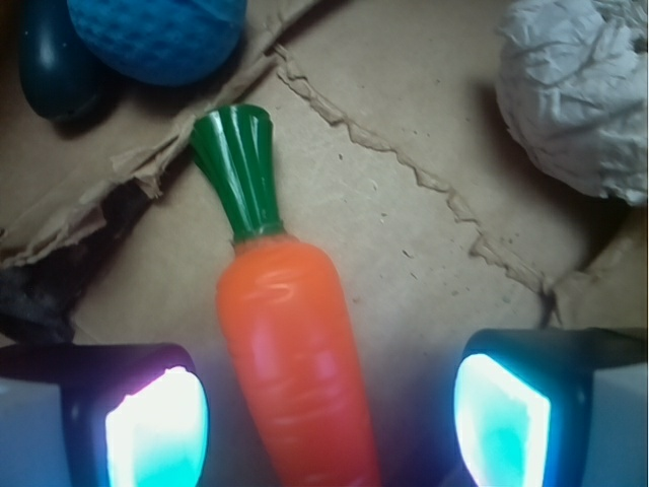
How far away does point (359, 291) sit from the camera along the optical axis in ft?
0.293

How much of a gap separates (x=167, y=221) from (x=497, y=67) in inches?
4.01

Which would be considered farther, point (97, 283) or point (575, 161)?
point (97, 283)

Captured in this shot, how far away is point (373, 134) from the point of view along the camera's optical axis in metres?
0.091

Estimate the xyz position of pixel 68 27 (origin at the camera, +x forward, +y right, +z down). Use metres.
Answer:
(0.071, -0.057, -0.052)

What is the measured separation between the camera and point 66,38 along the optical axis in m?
0.072

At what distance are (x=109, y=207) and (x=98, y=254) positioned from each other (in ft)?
0.059

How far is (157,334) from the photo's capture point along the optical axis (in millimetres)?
89

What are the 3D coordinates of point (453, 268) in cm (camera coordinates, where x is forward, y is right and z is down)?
(8.8, 3.9, 0.5)

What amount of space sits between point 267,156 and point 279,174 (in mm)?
14

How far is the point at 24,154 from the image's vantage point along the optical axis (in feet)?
0.285

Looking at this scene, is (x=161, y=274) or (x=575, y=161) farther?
(x=161, y=274)

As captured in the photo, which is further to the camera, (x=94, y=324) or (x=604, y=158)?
(x=94, y=324)

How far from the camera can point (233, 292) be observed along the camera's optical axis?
72 mm

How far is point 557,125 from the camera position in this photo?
64 mm

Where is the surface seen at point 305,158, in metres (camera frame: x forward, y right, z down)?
(0.091, -0.001, -0.024)

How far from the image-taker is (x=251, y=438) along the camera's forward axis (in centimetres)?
8.7

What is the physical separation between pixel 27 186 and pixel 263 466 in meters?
0.099

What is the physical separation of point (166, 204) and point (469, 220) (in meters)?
0.082

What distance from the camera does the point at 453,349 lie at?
87 millimetres

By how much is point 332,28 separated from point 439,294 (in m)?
0.079
